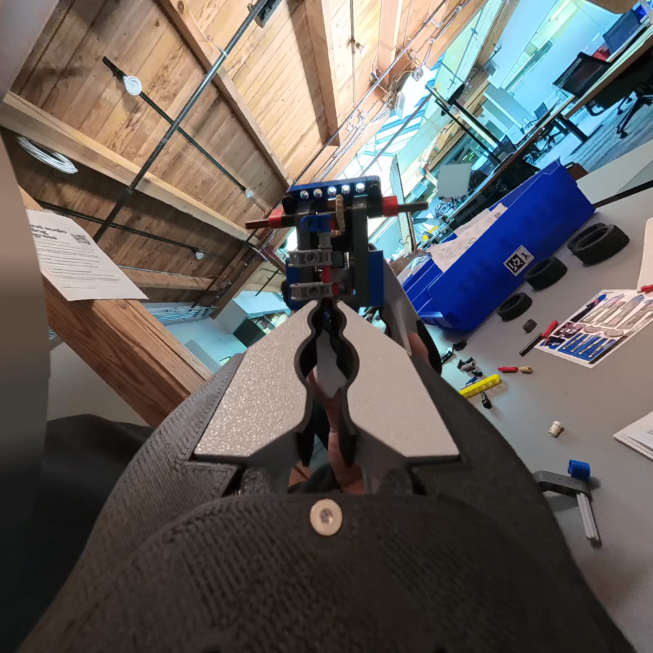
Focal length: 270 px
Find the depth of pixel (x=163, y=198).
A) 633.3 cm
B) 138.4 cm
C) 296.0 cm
C
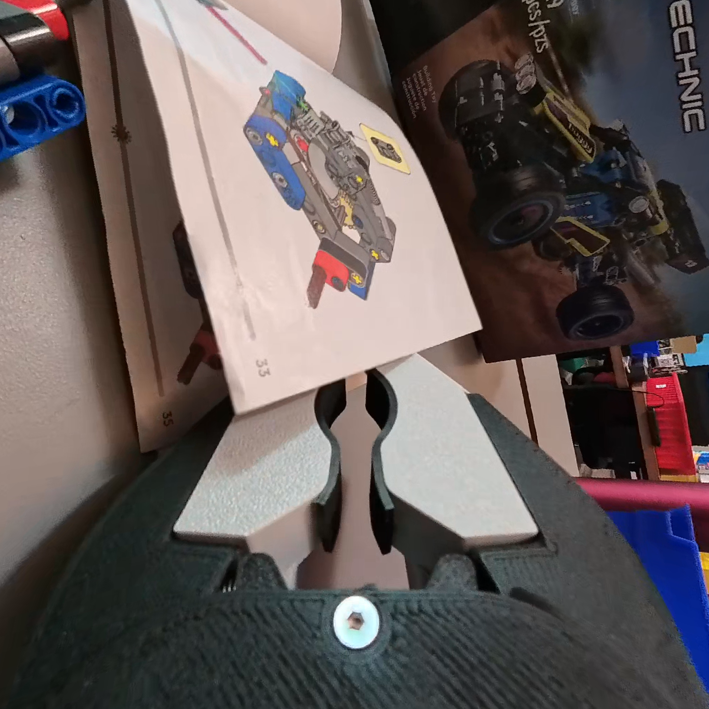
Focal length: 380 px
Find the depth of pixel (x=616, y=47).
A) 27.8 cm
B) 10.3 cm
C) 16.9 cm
C
